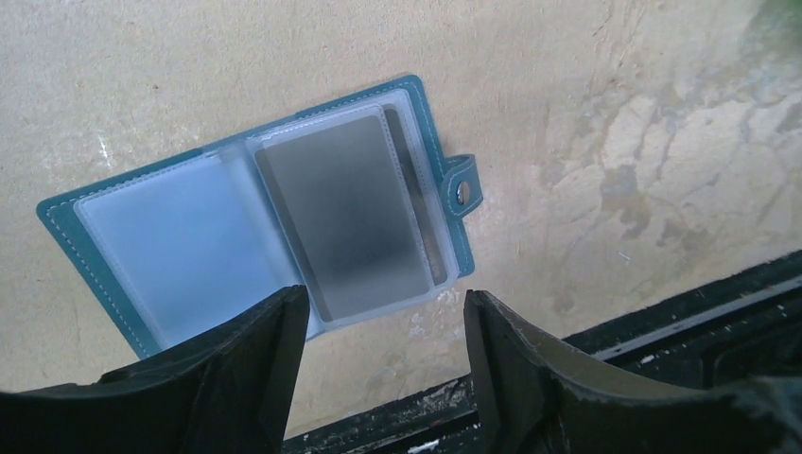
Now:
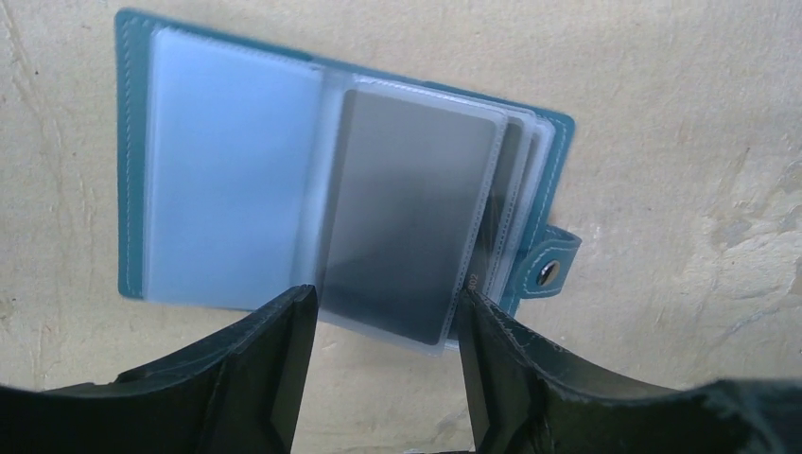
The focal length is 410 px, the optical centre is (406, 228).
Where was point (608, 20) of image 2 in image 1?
[426, 24]
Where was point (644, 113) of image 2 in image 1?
[469, 93]
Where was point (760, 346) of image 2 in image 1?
[592, 255]
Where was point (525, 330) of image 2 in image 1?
on the gripper
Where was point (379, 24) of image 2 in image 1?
[238, 48]
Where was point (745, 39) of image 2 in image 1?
[526, 28]
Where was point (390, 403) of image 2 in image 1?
[320, 376]
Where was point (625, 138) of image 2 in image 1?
[460, 114]
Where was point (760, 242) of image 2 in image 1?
[573, 177]
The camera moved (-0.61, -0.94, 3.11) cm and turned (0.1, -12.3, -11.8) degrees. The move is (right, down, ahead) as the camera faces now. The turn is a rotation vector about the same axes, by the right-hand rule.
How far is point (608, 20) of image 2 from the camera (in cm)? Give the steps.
Match in image 1: (426, 24)
Lens distortion: small
With the camera's turn undone = (426, 24) rotated by (-0.1, 12.3, 11.8) degrees = (560, 34)
Disparity in x = 560 - 608 = -48 px
Pixels from centre = 560 - 406 = 154 px
Depth = (focal length * move right - pixels from centre * move ahead) / disparity = (410 * (-0.61) - 154 * 3.11) / (-48) = (-250.1 - 478.94) / (-48) = -729.04 / (-48) = 15.2 cm
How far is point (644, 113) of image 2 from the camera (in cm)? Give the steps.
Match in image 1: (469, 93)
Lens distortion: small
With the camera's turn undone = (469, 93) rotated by (-0.1, 12.3, 11.8) degrees = (592, 111)
Disparity in x = 592 - 644 = -52 px
Pixels from centre = 592 - 406 = 186 px
Depth = (focal length * move right - pixels from centre * move ahead) / disparity = (410 * (-0.61) - 186 * 3.11) / (-52) = (-250.1 - 578.46) / (-52) = -828.56 / (-52) = 15.9 cm
